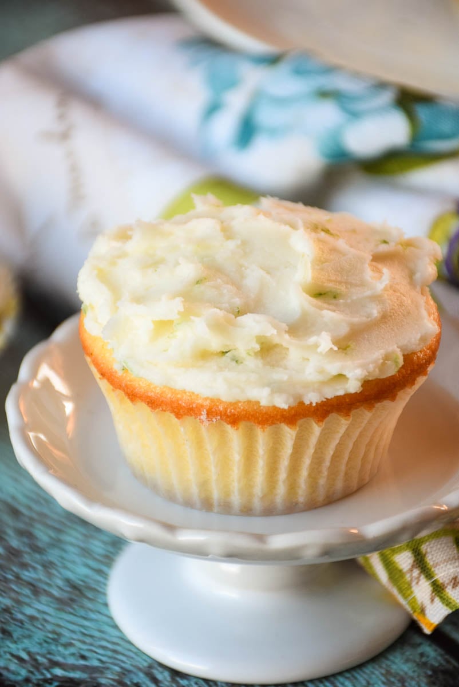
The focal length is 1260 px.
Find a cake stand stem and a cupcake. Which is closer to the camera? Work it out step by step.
Cake stand stem: at (250, 616), depth ≈ 26.8 cm
Cupcake: at (257, 350), depth ≈ 24.1 cm
Depths: 24.1 < 26.8
Answer: cupcake
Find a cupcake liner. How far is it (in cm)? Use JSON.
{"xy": [253, 454], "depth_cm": 25.5}
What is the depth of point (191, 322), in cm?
24.3
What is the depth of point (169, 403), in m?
0.248
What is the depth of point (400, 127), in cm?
34.9
